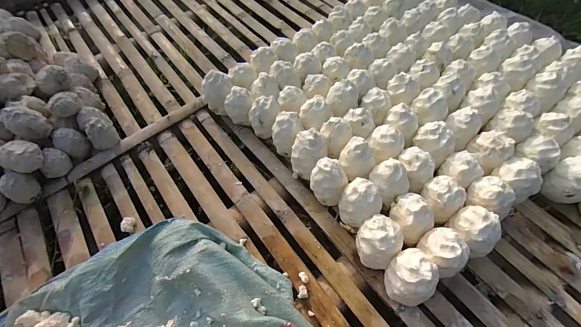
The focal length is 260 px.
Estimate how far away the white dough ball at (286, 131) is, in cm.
67.1
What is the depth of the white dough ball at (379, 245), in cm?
53.3
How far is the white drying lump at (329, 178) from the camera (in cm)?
58.6
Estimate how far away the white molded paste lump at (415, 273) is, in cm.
49.5
